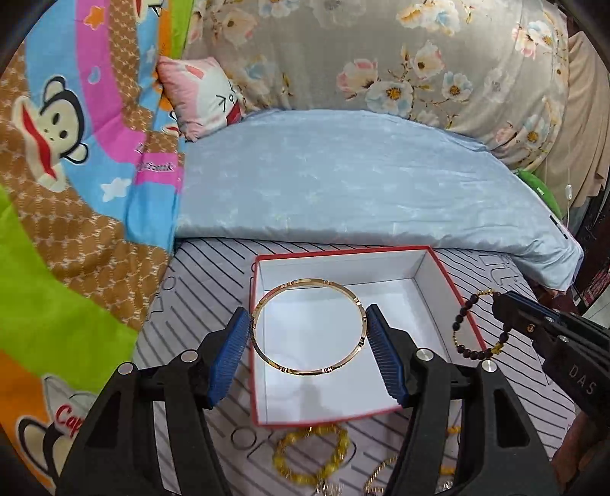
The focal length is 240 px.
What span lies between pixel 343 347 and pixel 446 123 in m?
1.159

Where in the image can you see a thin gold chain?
(378, 473)

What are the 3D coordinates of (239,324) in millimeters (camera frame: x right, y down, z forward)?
(-31, 36, 104)

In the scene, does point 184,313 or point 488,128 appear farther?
point 488,128

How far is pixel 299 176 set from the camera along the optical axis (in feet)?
1.540

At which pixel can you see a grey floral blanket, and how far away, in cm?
(381, 57), 69.4 cm

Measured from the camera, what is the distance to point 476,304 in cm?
28.1

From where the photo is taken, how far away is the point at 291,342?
0.251 metres

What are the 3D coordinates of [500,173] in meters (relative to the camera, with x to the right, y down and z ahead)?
(0.829, -0.314, 0.702)

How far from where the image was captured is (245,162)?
1.699 ft

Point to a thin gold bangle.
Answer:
(308, 327)

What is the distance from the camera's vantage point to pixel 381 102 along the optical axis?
2.865 ft

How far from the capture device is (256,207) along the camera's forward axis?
383 millimetres

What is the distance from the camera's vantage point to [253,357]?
18.1cm

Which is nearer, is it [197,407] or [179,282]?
[197,407]

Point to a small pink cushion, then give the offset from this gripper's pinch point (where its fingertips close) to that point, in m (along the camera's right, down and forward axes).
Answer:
(206, 99), offset (-0.340, -0.544, 0.507)

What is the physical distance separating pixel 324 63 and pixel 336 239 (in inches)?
33.22

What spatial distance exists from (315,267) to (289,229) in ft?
0.304

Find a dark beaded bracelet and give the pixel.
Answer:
(467, 328)

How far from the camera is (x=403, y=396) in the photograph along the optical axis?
60 mm

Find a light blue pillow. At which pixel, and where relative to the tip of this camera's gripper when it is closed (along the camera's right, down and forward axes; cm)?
(362, 179), offset (12.3, -18.0, 34.6)

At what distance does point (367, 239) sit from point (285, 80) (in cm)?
85.7

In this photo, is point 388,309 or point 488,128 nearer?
point 388,309
